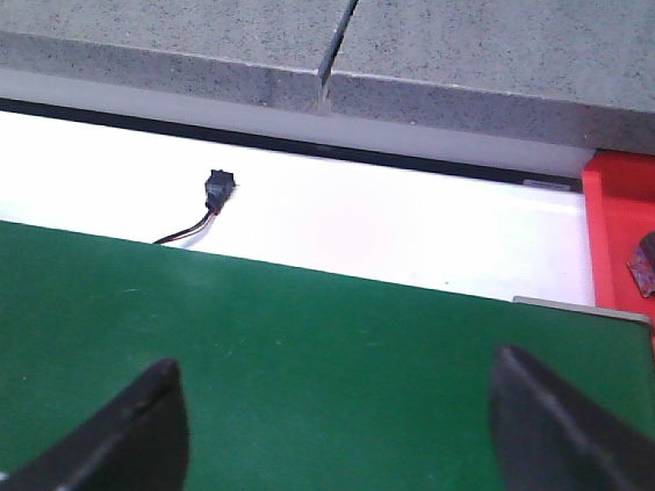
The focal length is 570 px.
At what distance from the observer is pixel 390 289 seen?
0.338 m

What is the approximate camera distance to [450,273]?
1.413 ft

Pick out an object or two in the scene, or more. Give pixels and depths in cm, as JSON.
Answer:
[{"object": "glossy red tray", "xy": [625, 212], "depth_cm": 46.4}, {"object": "small black connector", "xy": [220, 190], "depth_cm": 47.2}]

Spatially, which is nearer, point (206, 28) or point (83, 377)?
point (83, 377)

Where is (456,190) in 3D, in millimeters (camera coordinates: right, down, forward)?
(110, -46, 486)

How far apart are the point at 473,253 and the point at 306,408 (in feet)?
0.683

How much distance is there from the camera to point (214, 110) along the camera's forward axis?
51.1 centimetres

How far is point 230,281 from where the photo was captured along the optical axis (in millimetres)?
343

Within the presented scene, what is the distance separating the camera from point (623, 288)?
1.361 ft

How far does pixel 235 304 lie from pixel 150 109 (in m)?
0.276

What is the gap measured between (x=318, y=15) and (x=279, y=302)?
0.279m

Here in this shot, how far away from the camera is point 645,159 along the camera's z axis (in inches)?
17.23

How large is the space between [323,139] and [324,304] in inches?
8.66

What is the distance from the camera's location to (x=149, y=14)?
492 mm

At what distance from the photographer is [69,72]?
500mm

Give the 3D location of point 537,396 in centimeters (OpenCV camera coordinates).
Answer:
(3.4, 2.5, 9.5)

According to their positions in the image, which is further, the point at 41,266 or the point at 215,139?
the point at 215,139

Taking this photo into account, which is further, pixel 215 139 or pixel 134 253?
pixel 215 139
